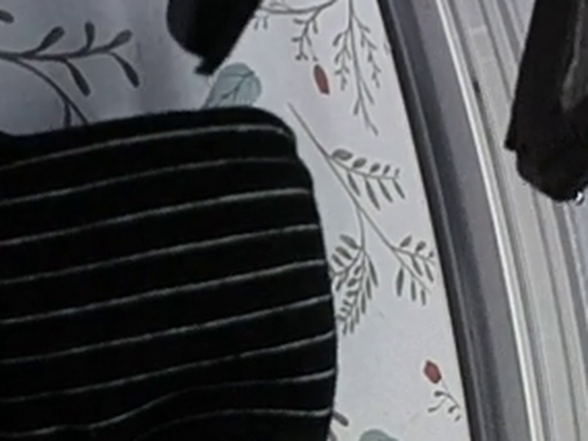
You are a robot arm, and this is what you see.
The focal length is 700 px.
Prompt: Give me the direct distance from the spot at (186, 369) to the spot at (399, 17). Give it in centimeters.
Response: 20.1 cm.

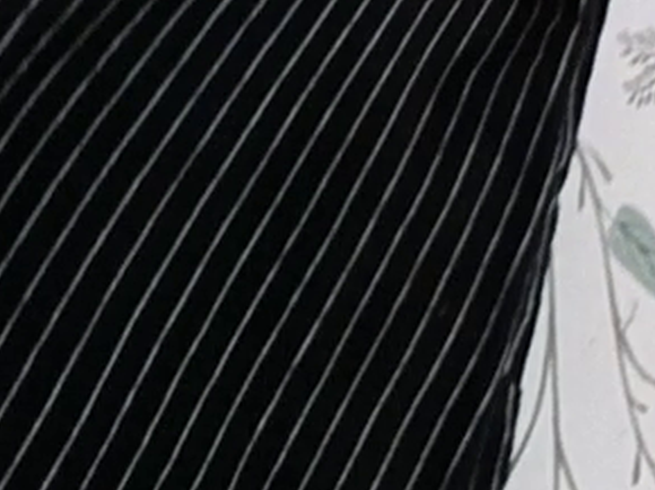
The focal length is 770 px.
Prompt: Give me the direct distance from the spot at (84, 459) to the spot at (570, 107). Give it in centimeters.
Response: 11.3 cm.

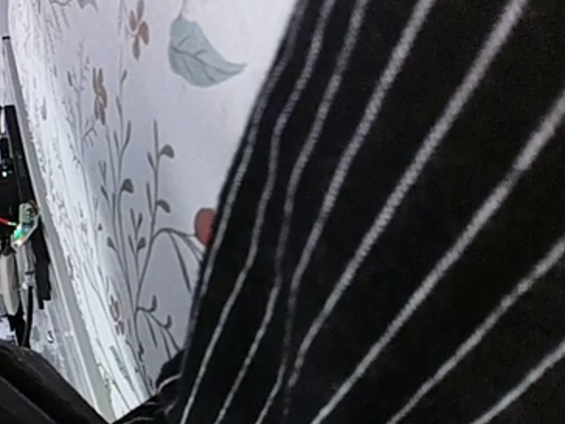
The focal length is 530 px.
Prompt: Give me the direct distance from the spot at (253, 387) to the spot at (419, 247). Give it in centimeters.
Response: 4.6 cm.

